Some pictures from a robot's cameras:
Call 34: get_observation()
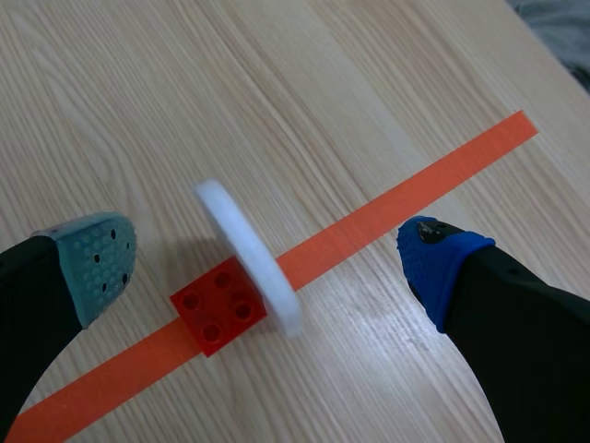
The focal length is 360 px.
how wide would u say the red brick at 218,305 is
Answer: 36 millimeters
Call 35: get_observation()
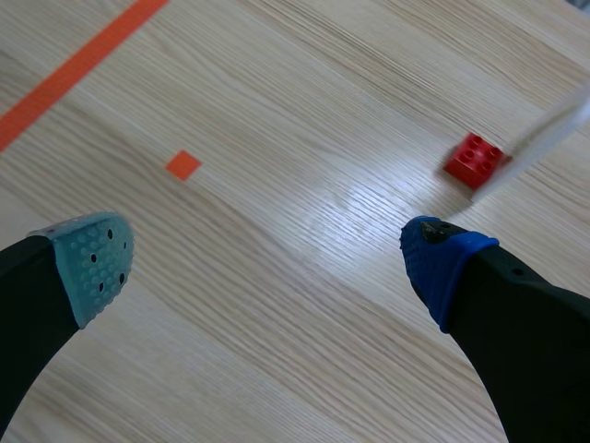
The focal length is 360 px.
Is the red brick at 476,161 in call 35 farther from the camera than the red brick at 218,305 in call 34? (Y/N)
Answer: Y
